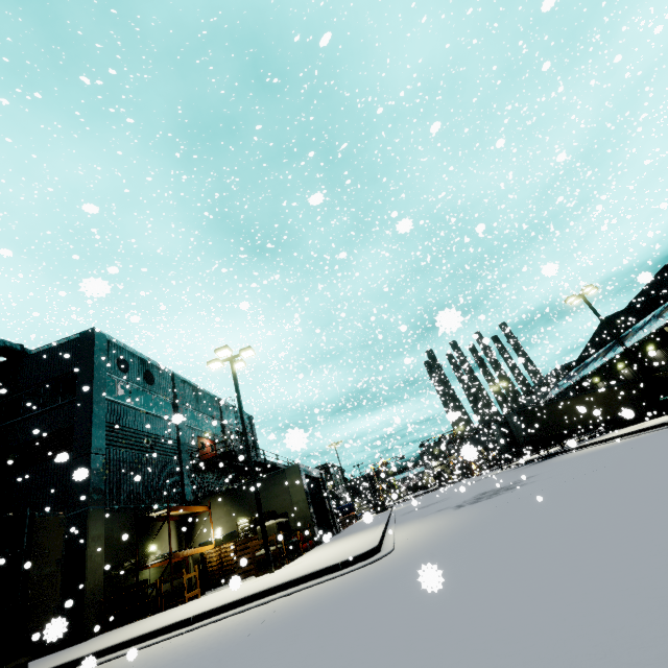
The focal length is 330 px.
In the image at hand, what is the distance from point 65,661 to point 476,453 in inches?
506

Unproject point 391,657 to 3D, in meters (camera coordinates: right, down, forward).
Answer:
(0.55, 3.05, 3.15)

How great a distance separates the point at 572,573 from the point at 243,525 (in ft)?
67.6

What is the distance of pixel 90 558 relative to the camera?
14516 millimetres

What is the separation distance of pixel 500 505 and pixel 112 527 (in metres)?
17.7

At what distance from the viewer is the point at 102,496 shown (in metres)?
16.3

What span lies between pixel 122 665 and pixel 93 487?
1085 cm

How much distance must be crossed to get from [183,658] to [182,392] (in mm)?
23679

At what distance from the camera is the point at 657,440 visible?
1293cm

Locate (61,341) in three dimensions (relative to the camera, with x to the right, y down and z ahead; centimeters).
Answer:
(-1636, 47, 2002)

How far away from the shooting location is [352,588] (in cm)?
671

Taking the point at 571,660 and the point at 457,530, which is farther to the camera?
the point at 457,530

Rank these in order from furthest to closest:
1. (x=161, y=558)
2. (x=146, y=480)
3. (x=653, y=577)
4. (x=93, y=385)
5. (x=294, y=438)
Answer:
(x=146, y=480)
(x=93, y=385)
(x=161, y=558)
(x=653, y=577)
(x=294, y=438)

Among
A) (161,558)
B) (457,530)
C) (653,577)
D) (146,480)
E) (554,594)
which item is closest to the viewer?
(653,577)

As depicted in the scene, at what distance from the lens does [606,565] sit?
11.3ft

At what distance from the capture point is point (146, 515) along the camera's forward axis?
1781 centimetres

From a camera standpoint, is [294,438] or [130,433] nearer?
[294,438]

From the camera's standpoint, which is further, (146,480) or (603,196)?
(146,480)

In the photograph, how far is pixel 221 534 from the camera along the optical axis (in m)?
21.4

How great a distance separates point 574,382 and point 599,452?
2205 cm

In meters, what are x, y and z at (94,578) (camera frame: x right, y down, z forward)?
(-10.31, 10.53, 14.38)

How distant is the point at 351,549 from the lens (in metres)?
11.2

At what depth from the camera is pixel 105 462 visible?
17.5 meters
